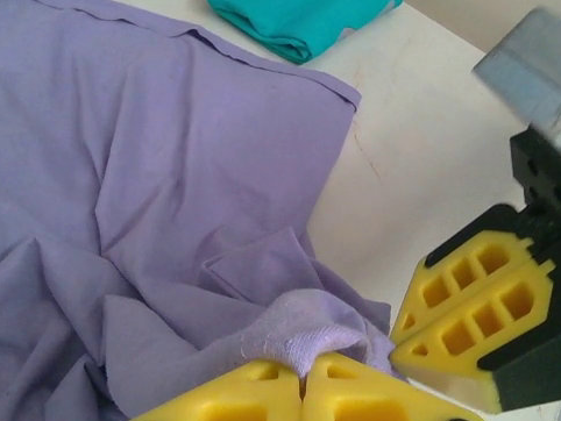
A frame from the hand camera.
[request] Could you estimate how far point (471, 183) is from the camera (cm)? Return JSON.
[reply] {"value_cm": 45.4}
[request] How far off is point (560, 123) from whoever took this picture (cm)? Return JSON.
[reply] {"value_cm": 10.2}
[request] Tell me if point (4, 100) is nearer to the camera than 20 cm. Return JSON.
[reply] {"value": false}
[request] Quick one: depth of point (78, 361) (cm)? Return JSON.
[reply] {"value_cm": 25.1}
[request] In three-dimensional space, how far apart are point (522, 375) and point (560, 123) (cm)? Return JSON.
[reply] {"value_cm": 8.3}
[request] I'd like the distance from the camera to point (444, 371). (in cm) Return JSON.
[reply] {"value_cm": 15.0}
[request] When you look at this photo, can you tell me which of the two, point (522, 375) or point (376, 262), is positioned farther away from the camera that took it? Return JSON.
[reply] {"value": "point (376, 262)"}
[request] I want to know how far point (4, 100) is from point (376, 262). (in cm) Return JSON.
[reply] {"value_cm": 34.1}
